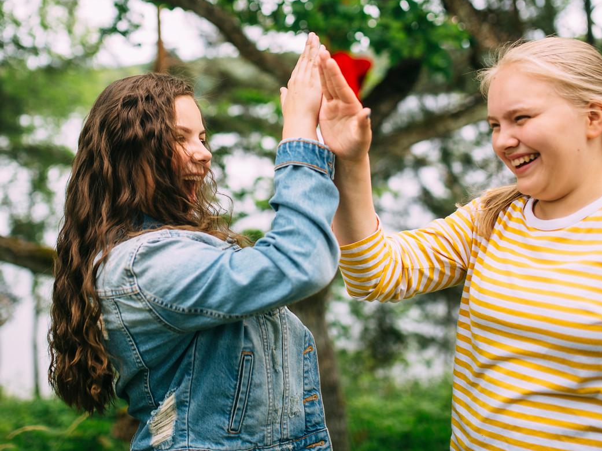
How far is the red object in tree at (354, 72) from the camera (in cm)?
236.7
